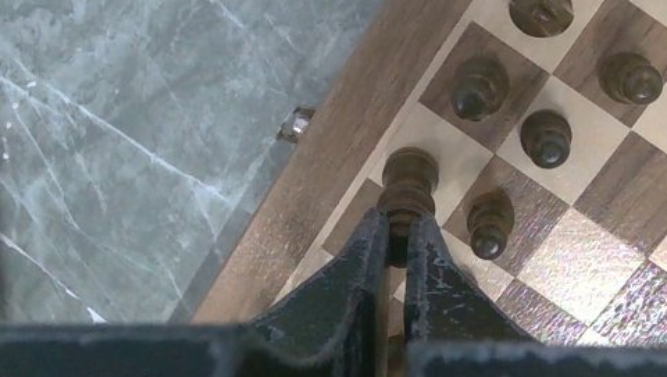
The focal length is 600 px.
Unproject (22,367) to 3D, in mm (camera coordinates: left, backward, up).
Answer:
(17, -37, -10)

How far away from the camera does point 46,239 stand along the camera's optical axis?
273 millimetres

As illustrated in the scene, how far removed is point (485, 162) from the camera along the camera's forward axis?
0.188m

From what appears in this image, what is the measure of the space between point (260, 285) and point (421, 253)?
4.84 inches

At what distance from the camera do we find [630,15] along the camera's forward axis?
16.4 centimetres

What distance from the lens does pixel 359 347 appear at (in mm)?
70

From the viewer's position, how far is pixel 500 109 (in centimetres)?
18.2

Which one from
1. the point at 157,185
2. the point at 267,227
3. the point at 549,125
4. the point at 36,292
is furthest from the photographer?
the point at 36,292

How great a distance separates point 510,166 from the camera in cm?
18.6

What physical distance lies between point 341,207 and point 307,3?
74 mm

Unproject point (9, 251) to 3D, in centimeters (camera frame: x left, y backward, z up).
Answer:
(13.5, -28.0, -2.6)

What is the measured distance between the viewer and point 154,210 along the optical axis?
25.6cm

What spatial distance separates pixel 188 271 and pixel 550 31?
175 mm

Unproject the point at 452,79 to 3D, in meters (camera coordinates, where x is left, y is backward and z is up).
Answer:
(-0.037, -0.180, 0.033)

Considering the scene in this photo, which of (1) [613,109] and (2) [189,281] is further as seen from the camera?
(2) [189,281]

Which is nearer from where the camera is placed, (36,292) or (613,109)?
(613,109)

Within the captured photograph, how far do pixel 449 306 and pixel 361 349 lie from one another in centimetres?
2.2

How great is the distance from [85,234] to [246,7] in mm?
118

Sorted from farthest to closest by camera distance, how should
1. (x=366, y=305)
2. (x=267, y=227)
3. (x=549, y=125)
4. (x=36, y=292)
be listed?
(x=36, y=292), (x=267, y=227), (x=549, y=125), (x=366, y=305)

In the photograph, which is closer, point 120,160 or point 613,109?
point 613,109

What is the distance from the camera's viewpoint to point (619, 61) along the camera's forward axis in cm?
16.2

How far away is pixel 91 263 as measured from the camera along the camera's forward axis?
27.1 cm

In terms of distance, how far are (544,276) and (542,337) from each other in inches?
0.88
